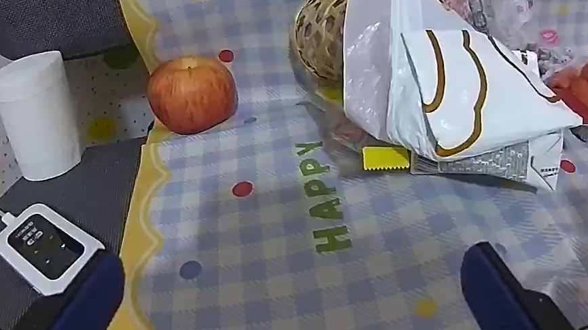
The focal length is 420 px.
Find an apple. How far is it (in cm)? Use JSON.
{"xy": [192, 94], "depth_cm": 35.8}
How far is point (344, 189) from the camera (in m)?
0.297
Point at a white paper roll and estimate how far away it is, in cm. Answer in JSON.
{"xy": [39, 118], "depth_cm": 32.1}
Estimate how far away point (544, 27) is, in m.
0.432
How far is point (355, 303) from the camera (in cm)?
22.6
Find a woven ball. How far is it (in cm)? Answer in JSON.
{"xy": [321, 37], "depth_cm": 32.0}
